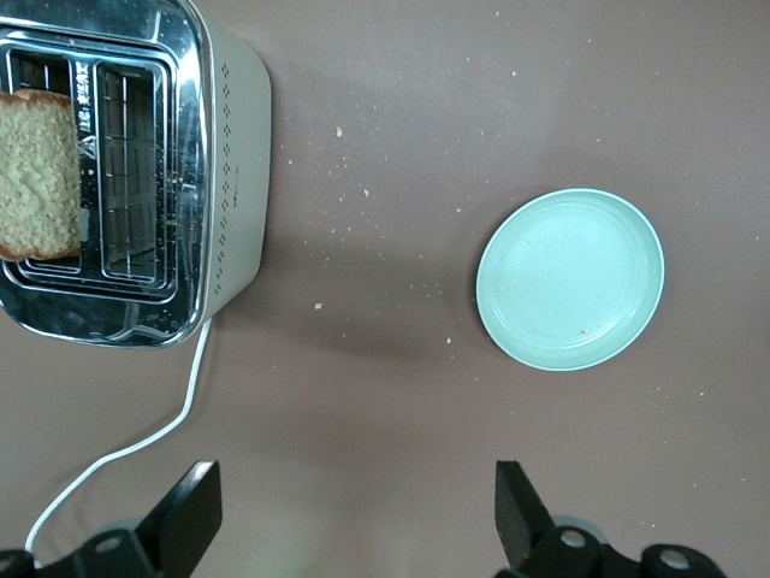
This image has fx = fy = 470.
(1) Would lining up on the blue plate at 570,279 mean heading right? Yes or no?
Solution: Yes
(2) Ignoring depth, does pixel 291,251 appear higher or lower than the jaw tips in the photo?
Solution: Higher
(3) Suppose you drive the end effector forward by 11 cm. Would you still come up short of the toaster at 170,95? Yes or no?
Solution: Yes
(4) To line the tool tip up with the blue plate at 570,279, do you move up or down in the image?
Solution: Up
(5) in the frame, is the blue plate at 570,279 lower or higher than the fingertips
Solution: Higher
